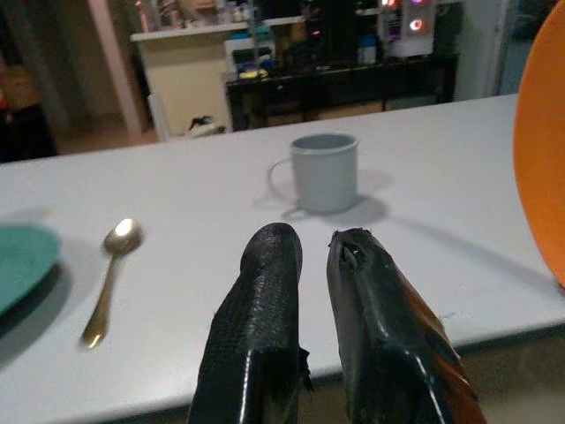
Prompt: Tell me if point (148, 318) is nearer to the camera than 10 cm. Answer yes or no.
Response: No.

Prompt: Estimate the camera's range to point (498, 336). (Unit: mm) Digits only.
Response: 241

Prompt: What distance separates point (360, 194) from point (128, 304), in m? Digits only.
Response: 0.290

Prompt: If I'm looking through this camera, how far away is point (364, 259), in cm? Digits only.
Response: 7.5

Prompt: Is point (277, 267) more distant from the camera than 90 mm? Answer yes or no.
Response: No.

